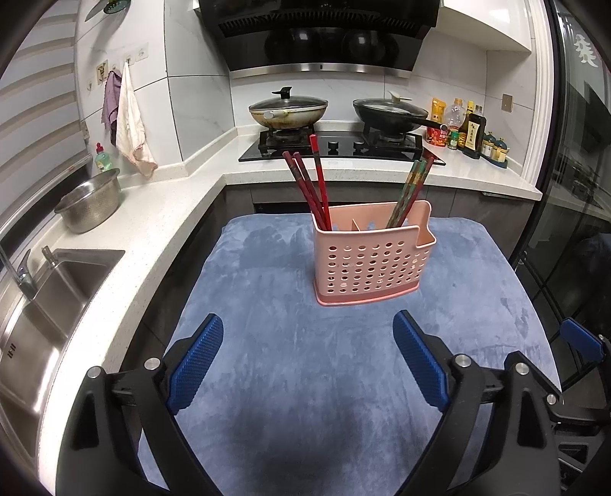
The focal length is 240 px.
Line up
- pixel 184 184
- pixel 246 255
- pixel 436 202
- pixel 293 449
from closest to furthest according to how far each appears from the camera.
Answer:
1. pixel 293 449
2. pixel 246 255
3. pixel 184 184
4. pixel 436 202

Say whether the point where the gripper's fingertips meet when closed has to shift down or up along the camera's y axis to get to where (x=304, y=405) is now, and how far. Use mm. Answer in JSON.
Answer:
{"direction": "down", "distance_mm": 166}

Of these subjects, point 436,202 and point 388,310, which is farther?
point 436,202

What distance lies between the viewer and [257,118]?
0.794 meters

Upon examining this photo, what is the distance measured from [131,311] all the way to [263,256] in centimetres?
27.9

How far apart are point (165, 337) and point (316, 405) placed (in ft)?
1.131

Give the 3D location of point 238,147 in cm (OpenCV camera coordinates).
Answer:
(-29.7, -43.8, 92.9)

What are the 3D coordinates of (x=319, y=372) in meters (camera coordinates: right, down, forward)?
(0.018, 0.169, 0.285)

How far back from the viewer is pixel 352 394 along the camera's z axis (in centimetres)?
25.8

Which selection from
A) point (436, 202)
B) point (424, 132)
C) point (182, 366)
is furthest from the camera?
point (424, 132)

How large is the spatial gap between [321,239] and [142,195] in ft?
2.223

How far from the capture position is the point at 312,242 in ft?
1.622

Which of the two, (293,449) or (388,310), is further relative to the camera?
(388,310)

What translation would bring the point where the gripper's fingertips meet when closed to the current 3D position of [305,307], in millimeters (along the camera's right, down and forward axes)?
(-1, 62, 241)

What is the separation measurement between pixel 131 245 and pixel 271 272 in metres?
0.328

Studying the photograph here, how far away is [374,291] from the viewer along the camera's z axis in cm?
35.9

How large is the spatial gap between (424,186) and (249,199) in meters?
0.592

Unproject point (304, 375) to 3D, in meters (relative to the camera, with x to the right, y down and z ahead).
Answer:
(-0.002, 0.172, 0.284)

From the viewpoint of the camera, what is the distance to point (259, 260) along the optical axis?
457 mm

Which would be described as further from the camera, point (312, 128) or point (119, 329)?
point (312, 128)

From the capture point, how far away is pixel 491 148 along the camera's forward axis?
83.9 centimetres

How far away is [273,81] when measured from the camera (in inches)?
37.77

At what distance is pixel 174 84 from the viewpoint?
52.2 centimetres

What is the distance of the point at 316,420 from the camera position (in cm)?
23.4

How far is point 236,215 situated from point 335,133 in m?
0.633

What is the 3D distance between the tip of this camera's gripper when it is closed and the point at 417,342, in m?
0.066

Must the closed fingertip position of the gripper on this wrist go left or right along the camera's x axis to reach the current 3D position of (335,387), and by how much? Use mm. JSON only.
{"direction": "right", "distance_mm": 39}
